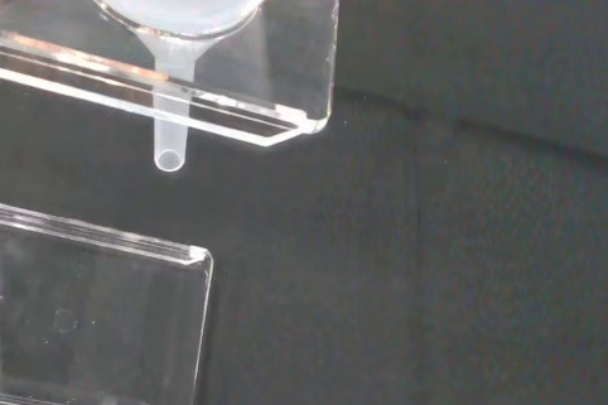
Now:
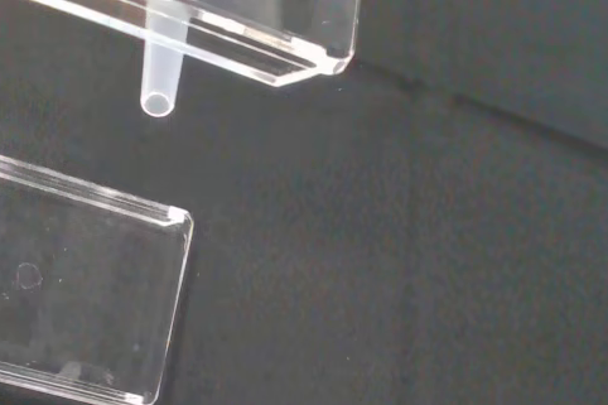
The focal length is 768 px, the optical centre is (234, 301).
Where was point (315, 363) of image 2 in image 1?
[336, 385]
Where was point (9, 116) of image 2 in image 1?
[38, 174]
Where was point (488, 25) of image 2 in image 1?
[486, 48]
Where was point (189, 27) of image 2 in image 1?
[190, 104]
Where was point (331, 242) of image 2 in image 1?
[344, 268]
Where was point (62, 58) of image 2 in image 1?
[83, 116]
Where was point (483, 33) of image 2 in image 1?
[481, 56]
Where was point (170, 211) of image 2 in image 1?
[191, 250]
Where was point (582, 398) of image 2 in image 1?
[598, 402]
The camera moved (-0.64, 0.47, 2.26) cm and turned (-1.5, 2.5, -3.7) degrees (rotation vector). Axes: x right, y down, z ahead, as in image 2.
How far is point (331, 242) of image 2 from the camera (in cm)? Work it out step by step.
In image 1: (344, 268)
Lens distortion: small
Corrected for the turn = (344, 268) rotated by (1.5, -2.5, 3.7) degrees = (313, 254)
Disparity in x = 313 - 331 = -18 px
Pixels from centre = 313 - 234 = 79 px
Depth = (focal length · move right - pixels from centre · move ahead) / disparity = (768 · (-0.64) - 79 · 2.26) / (-18) = (-491.52 - 178.54) / (-18) = -670.06 / (-18) = 37.2 cm
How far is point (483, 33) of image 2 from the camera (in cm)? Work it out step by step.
In image 1: (481, 56)
Lens distortion: small
Corrected for the turn = (481, 56) rotated by (1.5, -2.5, 3.7) degrees = (462, 52)
Disparity in x = 462 - 483 = -21 px
Pixels from centre = 462 - 234 = 228 px
Depth = (focal length · move right - pixels from centre · move ahead) / disparity = (768 · (-0.64) - 228 · 2.26) / (-21) = (-491.52 - 515.28) / (-21) = -1006.8 / (-21) = 47.9 cm
